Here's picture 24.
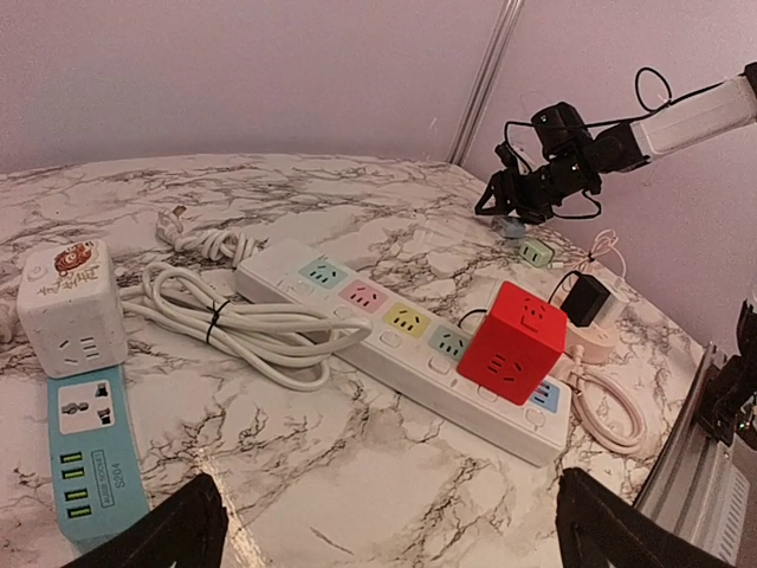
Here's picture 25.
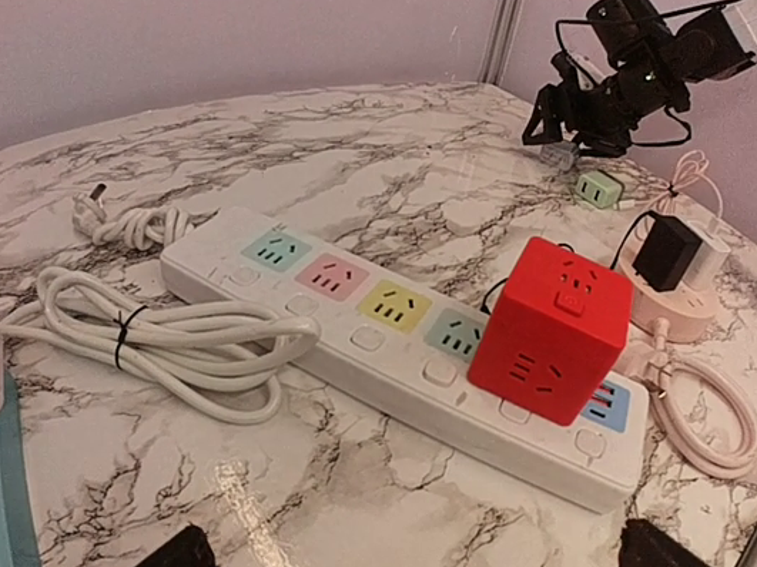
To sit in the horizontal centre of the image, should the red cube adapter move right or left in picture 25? left
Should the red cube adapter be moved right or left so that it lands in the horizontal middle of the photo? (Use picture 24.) left
